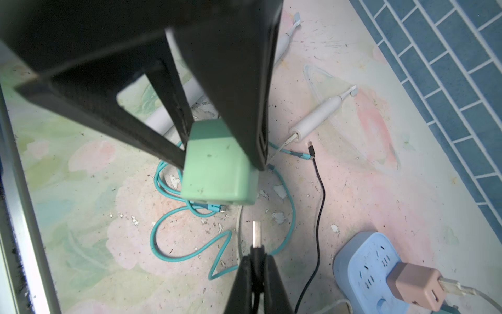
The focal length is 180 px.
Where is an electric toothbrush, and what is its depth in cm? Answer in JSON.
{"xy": [320, 113], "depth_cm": 30.8}
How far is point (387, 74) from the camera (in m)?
0.46
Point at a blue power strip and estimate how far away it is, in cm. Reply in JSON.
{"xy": [363, 261], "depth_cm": 23.4}
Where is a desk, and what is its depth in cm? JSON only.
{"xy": [380, 190], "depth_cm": 32.6}
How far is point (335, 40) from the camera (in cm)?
43.1
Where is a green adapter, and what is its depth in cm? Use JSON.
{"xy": [217, 168], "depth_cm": 9.7}
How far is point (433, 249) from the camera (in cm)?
32.6
